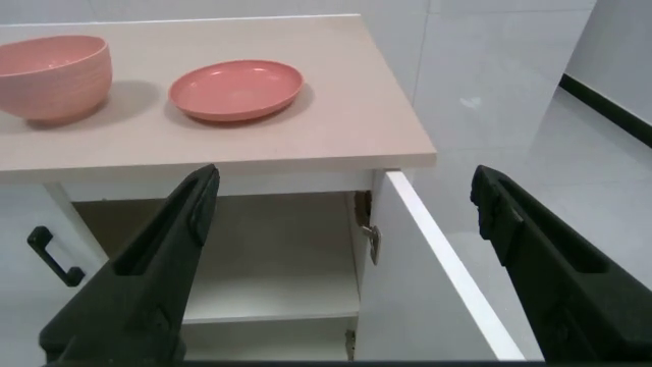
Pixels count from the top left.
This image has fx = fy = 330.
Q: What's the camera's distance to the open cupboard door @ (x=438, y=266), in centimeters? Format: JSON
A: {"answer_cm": 26}
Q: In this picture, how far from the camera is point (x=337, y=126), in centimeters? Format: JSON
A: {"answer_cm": 37}
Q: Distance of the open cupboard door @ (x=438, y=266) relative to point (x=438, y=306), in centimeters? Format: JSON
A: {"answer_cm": 3}
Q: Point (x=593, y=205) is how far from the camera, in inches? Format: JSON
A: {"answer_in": 49}
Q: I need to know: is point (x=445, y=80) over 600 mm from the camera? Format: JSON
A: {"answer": true}
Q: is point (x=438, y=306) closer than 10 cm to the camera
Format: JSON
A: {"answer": false}
